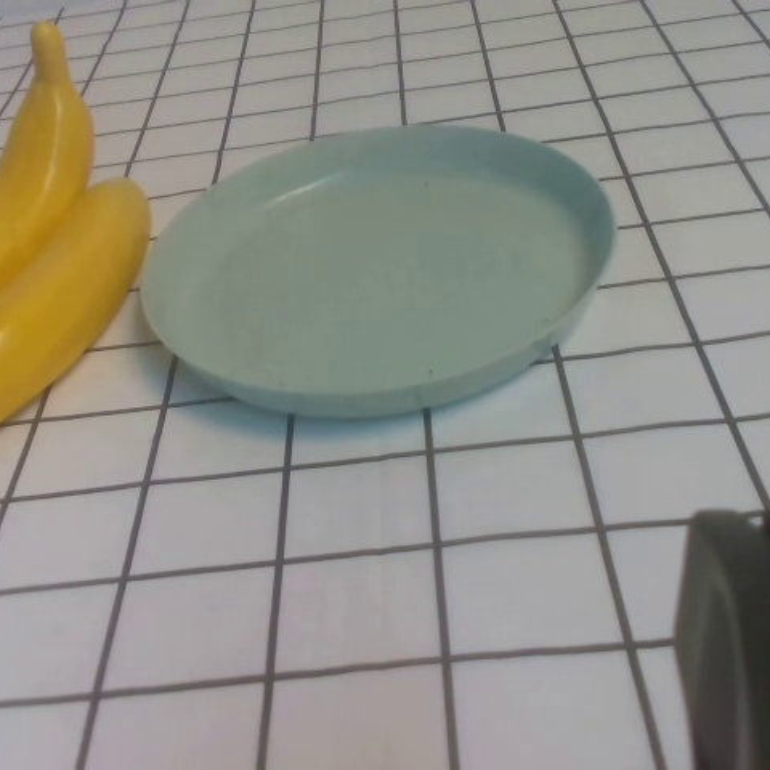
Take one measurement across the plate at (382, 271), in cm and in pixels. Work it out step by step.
Physical size ≈ 18.4 cm
Edge pixels: (145, 308), (613, 236)
Size in pixels = √((613 − 145)² + (308 − 236)²) = 474 px
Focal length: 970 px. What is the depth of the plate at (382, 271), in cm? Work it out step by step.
Depth = focal length × physical size ÷ size in pixels = 970 × 18.4 ÷ 474 = 37.7 cm
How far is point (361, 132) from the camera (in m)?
0.468
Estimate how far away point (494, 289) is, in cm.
38.1
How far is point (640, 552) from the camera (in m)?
0.280
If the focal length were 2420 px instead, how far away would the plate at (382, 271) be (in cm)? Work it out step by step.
Depth = focal length × physical size ÷ size in pixels = 2420 × 18.4 ÷ 474 = 93.9 cm
